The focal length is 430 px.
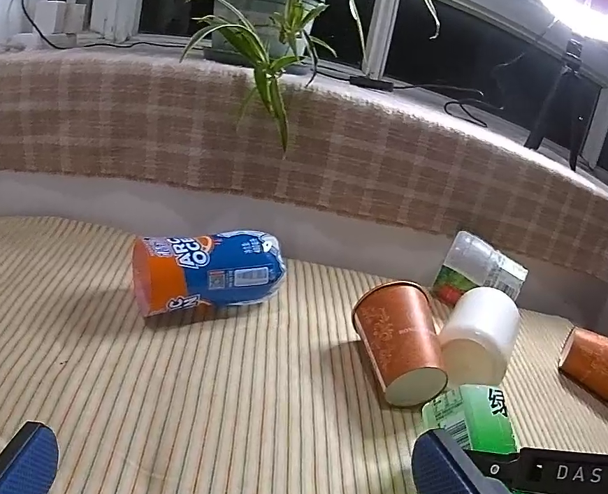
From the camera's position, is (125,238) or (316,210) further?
(316,210)

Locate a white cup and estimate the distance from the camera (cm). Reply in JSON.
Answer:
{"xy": [481, 331], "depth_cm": 32.2}

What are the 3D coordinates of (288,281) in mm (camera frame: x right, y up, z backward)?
(-16, -35, -440)

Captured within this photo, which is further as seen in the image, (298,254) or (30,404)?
(298,254)

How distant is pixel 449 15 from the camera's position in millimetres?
1081

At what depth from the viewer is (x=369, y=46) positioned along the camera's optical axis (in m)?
1.105

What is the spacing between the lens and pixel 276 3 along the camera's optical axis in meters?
0.470

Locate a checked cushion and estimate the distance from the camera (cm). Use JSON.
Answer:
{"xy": [299, 146], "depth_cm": 44.2}

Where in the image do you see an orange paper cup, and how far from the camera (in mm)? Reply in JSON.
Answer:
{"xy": [400, 342], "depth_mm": 307}

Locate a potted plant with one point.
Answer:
(264, 17)

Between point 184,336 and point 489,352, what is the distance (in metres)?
0.244

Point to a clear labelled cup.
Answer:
(481, 272)

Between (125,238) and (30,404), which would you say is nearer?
(30,404)

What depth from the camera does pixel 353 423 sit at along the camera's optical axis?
28.9 cm

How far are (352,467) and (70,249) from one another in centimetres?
33.6

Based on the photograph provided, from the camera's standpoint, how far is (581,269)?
555mm

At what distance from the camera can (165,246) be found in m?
0.318

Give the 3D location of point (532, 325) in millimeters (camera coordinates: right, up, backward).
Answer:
(307, -91, -507)

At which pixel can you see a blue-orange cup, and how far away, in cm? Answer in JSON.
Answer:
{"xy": [204, 279], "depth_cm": 32.6}

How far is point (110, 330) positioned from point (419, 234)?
1.183ft

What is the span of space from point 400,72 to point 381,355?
1054 mm

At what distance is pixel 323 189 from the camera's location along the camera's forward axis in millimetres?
467

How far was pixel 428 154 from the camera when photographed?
45.8cm
